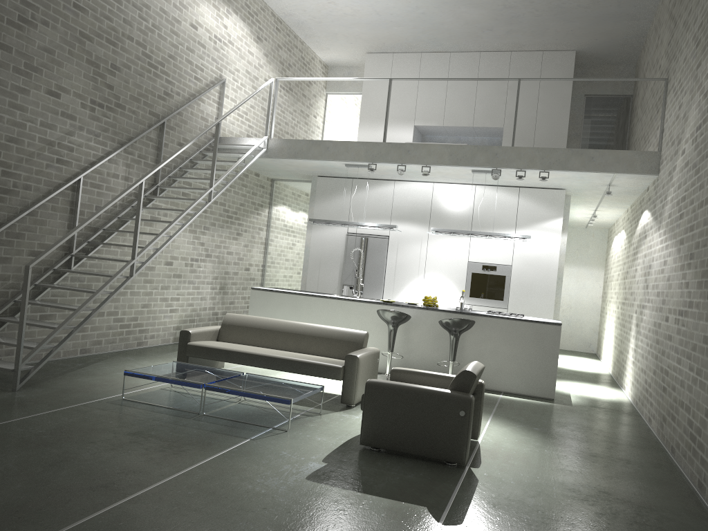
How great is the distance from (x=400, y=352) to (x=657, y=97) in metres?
5.15

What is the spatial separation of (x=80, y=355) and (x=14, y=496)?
14.6 feet

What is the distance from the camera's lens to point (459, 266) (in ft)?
33.1

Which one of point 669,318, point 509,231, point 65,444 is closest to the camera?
point 65,444

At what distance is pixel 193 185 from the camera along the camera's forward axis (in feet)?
30.8

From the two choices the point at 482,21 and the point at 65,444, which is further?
the point at 482,21

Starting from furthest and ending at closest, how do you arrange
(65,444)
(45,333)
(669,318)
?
(45,333) → (669,318) → (65,444)

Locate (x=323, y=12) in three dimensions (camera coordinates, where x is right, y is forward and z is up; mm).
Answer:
(-560, 11170, 4604)

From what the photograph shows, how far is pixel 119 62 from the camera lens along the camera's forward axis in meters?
7.59

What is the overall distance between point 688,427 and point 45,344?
5680 millimetres

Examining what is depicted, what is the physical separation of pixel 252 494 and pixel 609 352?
9820mm

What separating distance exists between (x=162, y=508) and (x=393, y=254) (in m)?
7.51

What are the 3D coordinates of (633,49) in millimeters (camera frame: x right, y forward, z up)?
(5193, 11385, 4012)

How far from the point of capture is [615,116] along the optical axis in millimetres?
12242

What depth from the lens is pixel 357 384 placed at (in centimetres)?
616

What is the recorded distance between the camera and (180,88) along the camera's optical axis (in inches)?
347

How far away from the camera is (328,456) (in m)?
4.48

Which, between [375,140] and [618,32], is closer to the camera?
[618,32]

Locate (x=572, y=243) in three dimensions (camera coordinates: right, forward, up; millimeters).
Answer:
(5333, 14943, 531)

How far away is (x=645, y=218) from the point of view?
870 centimetres

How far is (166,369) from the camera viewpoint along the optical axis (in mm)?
5816

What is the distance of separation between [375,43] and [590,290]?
25.3 ft
